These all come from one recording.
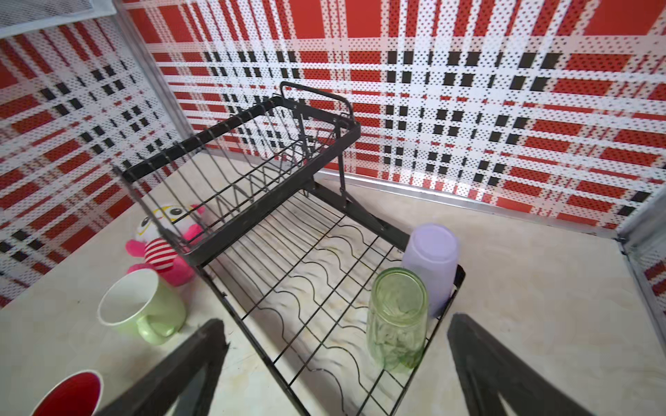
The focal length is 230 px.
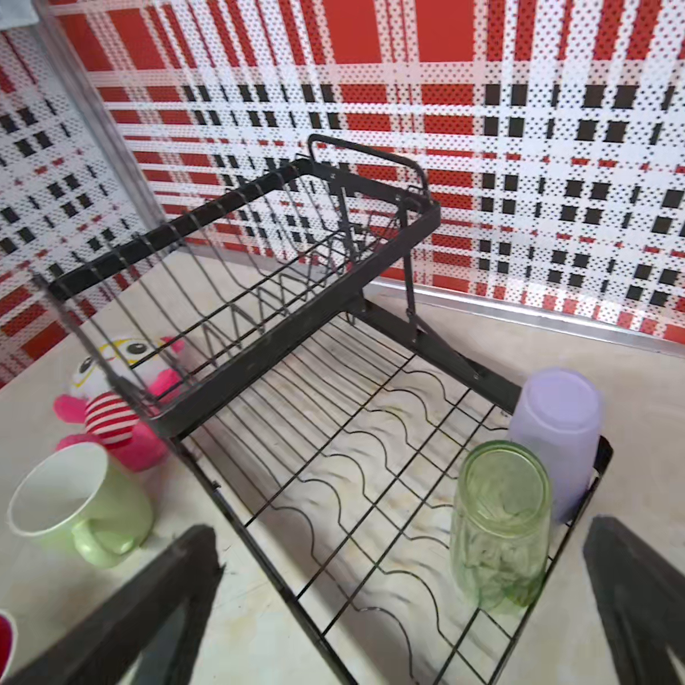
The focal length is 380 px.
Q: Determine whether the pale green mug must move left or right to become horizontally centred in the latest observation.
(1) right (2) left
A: 1
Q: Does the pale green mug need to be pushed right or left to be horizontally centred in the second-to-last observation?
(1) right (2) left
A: 1
